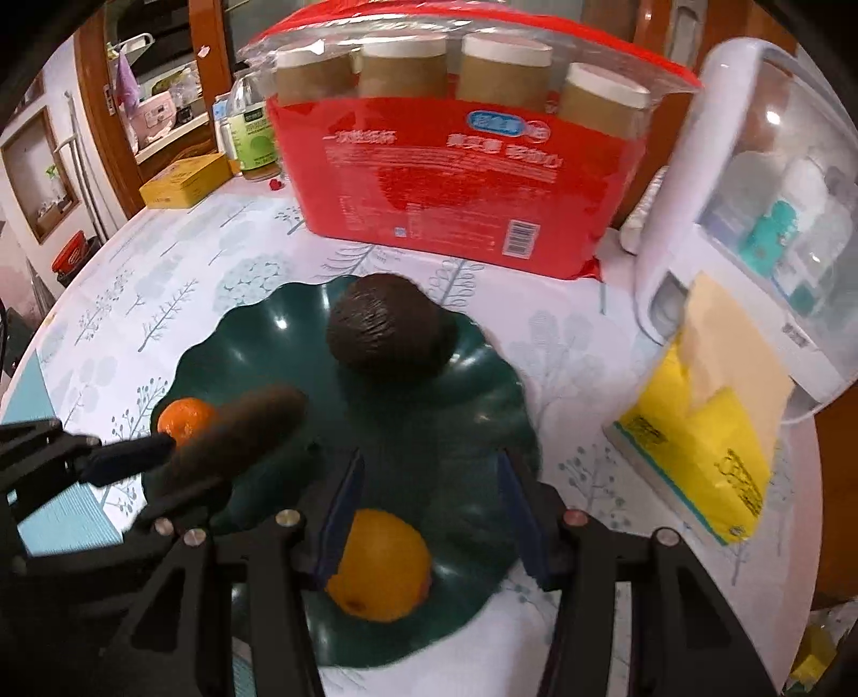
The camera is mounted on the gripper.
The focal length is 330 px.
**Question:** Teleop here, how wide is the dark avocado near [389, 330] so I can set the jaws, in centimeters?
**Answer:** 7.2 cm

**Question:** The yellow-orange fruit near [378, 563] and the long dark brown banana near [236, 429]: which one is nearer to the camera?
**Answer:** The yellow-orange fruit

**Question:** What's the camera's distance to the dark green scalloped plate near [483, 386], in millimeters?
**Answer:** 189 mm

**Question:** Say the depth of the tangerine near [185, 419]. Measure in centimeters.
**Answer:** 14.6 cm

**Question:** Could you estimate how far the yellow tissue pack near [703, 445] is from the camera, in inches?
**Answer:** 5.3 in

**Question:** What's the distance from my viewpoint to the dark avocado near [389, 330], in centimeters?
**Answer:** 16.3 cm

